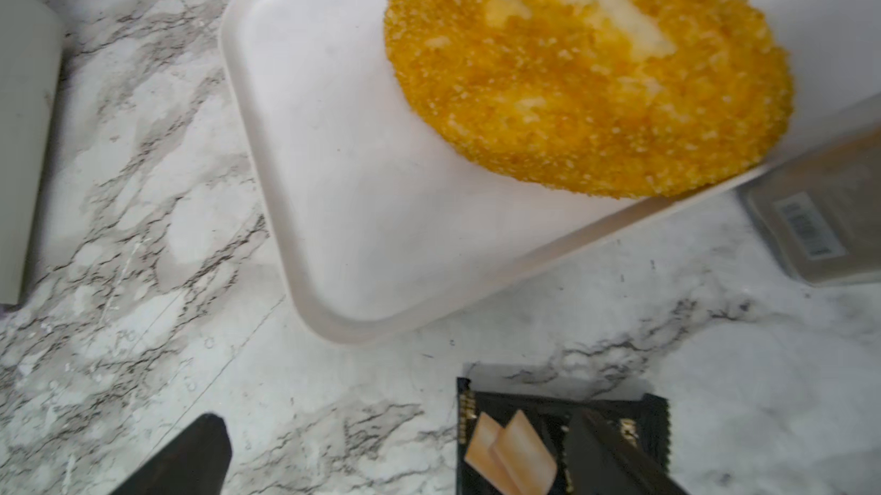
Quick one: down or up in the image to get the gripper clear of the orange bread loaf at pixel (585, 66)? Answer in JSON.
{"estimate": "down"}
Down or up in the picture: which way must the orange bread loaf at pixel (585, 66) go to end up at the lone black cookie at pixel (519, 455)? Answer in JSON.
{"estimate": "down"}
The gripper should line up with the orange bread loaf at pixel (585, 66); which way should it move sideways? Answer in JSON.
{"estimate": "right"}
